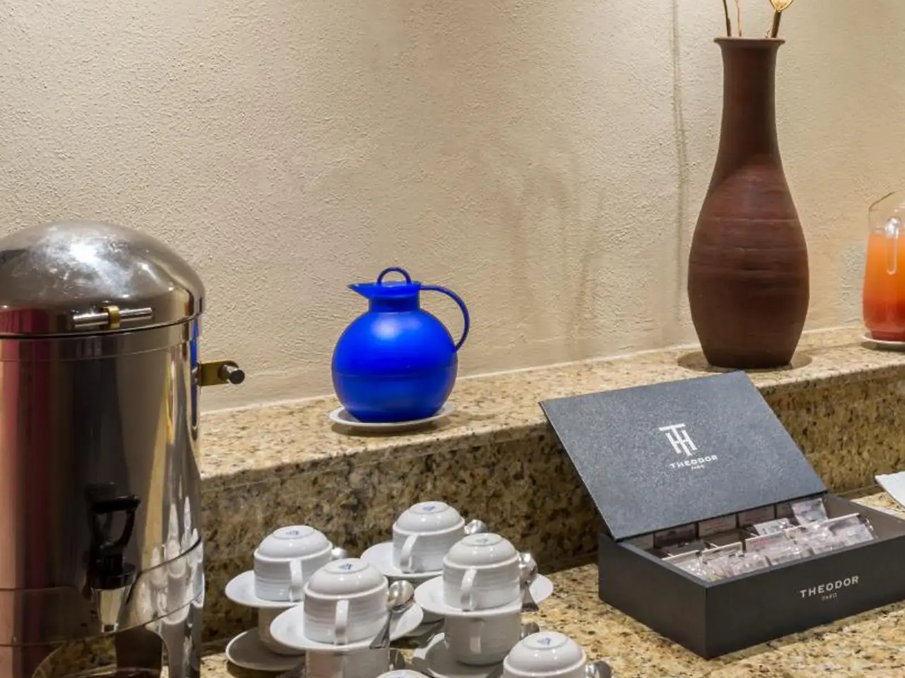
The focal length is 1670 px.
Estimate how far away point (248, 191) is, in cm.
200.5
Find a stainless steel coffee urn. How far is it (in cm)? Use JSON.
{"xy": [68, 489], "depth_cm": 143.8}
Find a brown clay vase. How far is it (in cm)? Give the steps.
Pixel: (747, 226)
Endpoints: (747, 367), (750, 39)
Apparent size = sqrt((750 - 747)^2 + (367 - 39)^2) = 328 px
True size: about 43.5 cm
Distance = focal length * true size / apparent size = 1670 * 43.5 / 328 = 221.5 cm
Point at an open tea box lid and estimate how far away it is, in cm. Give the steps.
Pixel: (680, 452)
Endpoints: (563, 446), (810, 466)
Apparent size = sqrt((810 - 563)^2 + (466 - 446)^2) = 248 px
True size: about 29.0 cm
Distance = focal length * true size / apparent size = 1670 * 29.0 / 248 = 195.3 cm
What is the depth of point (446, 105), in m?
2.165
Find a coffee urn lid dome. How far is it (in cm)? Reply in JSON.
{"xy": [68, 285], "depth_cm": 142.8}
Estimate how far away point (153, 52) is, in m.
1.923
